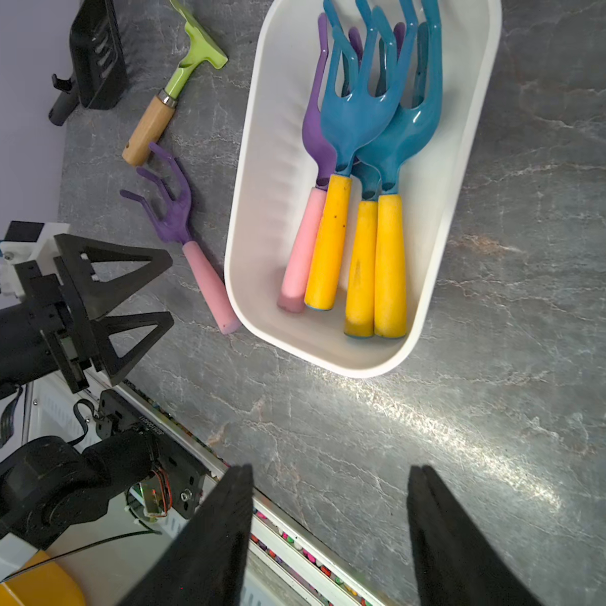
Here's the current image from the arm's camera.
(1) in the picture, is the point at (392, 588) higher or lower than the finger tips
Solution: Lower.
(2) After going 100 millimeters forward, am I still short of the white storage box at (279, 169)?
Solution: Yes.
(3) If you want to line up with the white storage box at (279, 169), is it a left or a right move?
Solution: Left.
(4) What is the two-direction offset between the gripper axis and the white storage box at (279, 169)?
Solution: 42 millimeters to the left, 48 millimeters up.
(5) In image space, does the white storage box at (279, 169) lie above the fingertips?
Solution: Yes.
